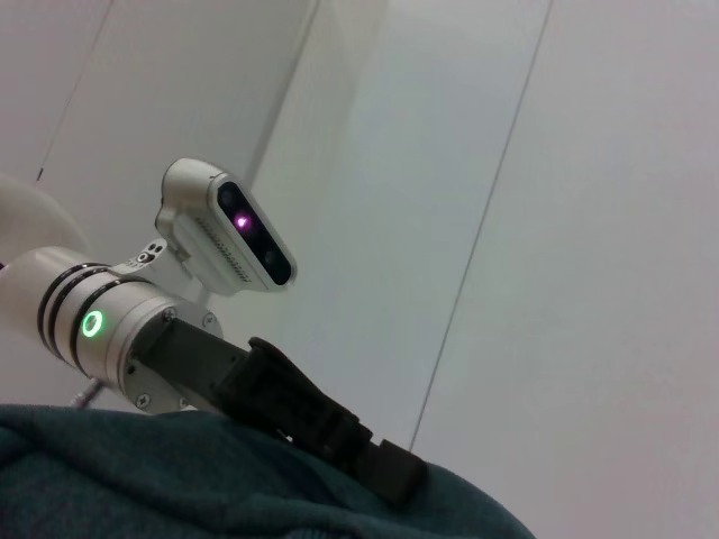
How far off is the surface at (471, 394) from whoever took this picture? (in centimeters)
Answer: about 60.5 cm
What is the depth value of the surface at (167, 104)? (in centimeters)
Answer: about 120.9 cm
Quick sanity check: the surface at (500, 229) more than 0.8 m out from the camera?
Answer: nope
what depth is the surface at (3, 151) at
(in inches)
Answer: about 43.0 in
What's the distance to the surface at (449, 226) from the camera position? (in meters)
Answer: about 0.706 m
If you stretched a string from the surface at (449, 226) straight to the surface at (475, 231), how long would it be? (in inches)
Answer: about 1.6 in
